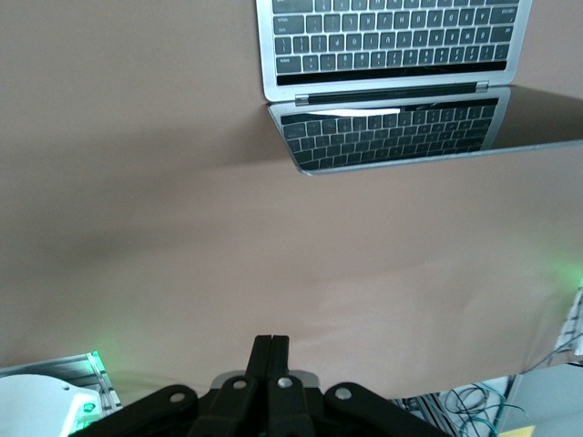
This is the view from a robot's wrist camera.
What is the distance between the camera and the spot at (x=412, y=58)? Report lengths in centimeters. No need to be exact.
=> Roughly 39 centimeters from the viewpoint.
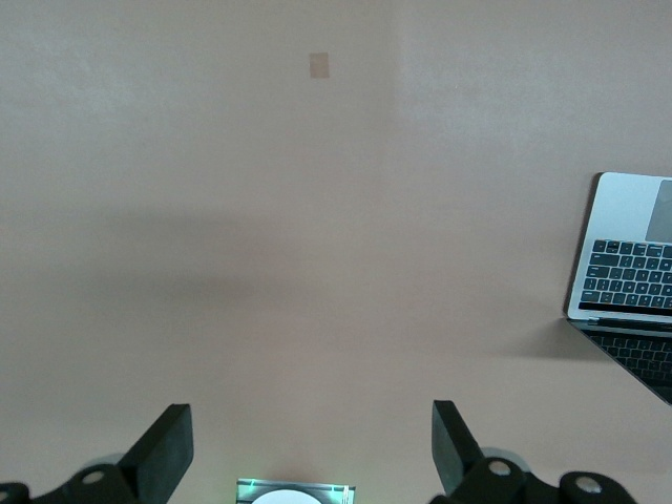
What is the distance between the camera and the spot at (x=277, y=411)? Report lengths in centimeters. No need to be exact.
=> Roughly 63 centimeters from the viewpoint.
